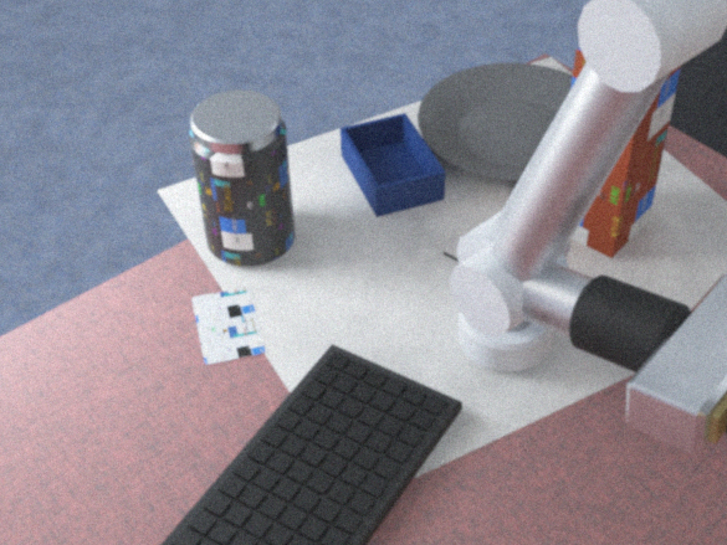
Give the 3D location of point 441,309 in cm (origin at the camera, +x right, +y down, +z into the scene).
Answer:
(7.2, 3.4, 103.5)

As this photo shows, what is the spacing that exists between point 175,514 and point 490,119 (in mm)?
580

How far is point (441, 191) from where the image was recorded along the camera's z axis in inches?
44.83

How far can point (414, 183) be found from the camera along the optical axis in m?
1.118

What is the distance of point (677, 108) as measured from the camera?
160.6 centimetres

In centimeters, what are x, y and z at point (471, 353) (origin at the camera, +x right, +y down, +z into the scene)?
(9.4, 7.0, 98.0)

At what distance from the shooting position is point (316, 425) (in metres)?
0.920

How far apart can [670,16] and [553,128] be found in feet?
0.472

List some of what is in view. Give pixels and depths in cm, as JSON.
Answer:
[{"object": "tray", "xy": [392, 164], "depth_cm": 118.6}, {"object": "plate", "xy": [492, 116], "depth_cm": 124.3}, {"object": "card", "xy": [228, 325], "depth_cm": 102.6}]

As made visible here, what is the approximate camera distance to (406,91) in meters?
2.837

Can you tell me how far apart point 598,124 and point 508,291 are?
6.24 inches

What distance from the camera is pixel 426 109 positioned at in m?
1.227

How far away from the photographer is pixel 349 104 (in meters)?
2.800

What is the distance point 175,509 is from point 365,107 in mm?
2003

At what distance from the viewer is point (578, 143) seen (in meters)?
0.750
